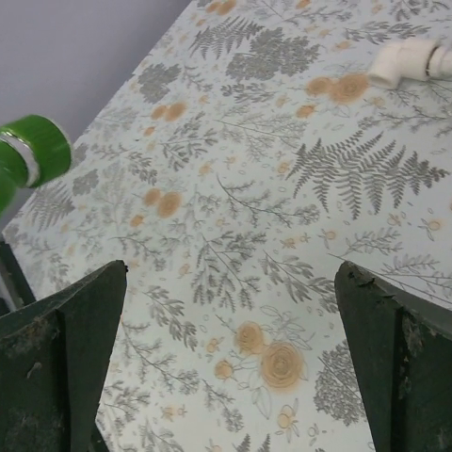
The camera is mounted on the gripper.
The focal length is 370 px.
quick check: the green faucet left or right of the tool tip left
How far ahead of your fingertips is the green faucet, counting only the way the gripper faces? approx. 71 millimeters
